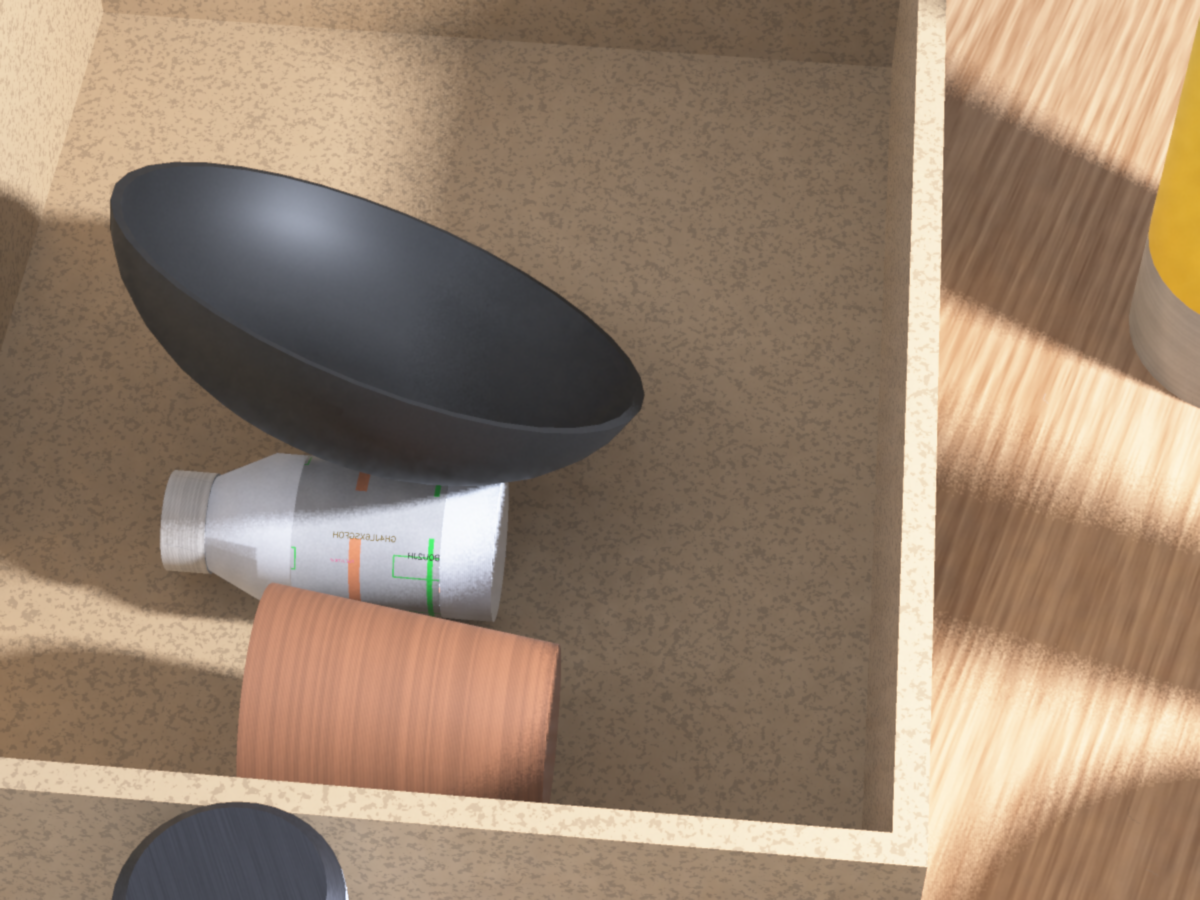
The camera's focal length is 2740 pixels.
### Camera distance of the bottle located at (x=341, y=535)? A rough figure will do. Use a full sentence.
The estimated depth of the bottle located at (x=341, y=535) from the camera is 79 cm.

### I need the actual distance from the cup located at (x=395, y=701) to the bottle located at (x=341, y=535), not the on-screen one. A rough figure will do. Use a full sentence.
From the cup located at (x=395, y=701) to the bottle located at (x=341, y=535) it is 8 cm.

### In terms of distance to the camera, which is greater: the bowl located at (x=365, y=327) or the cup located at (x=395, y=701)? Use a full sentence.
Between the bowl located at (x=365, y=327) and the cup located at (x=395, y=701), the greater distance from the camera belongs to the bowl.

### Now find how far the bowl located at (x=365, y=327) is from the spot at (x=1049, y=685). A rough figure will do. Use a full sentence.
The estimated distance from the bowl located at (x=365, y=327) to the spot at (x=1049, y=685) is 24 cm.

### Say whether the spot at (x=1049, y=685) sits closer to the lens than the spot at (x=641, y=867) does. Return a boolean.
False

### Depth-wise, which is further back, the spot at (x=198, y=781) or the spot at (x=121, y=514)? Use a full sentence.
Comparing the spot at (x=121, y=514) and the spot at (x=198, y=781), the more distant object is the spot at (x=121, y=514).

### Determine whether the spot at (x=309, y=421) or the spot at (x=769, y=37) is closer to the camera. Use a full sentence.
Depth-wise, of the spot at (x=309, y=421) and the spot at (x=769, y=37), the nearer is the spot at (x=309, y=421).

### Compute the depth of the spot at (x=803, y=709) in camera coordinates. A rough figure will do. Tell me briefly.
The spot at (x=803, y=709) sits 80 cm from the camera.

